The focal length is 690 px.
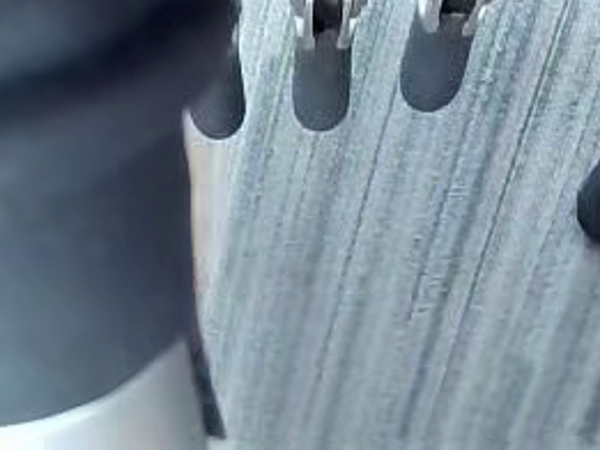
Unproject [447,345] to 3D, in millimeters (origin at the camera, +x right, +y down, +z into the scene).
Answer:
(130, 109, 631)

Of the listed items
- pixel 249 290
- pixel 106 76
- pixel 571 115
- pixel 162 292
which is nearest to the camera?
pixel 106 76

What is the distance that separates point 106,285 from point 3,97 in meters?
0.022

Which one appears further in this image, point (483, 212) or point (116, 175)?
point (483, 212)

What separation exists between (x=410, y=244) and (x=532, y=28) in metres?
0.201

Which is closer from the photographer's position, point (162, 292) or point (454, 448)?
point (162, 292)

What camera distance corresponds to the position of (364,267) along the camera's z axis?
25.90 inches

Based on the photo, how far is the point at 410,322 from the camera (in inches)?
25.28

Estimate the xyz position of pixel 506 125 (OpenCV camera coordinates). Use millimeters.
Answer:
(170, -82, 609)

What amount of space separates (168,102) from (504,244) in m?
0.583

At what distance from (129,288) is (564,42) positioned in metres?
0.587

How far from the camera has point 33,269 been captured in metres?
0.062

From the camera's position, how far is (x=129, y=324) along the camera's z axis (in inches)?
2.81

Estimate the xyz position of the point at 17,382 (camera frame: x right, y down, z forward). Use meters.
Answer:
(-0.029, 0.016, 0.068)

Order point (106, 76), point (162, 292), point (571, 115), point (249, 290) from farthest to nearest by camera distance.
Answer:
point (249, 290)
point (571, 115)
point (162, 292)
point (106, 76)

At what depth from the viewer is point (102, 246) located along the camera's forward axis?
0.065 meters

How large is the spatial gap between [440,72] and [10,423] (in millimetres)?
170

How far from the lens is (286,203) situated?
68.6 centimetres

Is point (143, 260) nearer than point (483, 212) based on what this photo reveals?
Yes

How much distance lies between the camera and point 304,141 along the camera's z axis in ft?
2.220

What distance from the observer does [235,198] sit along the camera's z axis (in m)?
0.705

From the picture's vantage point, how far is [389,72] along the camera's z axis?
64.6cm

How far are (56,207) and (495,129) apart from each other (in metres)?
0.587
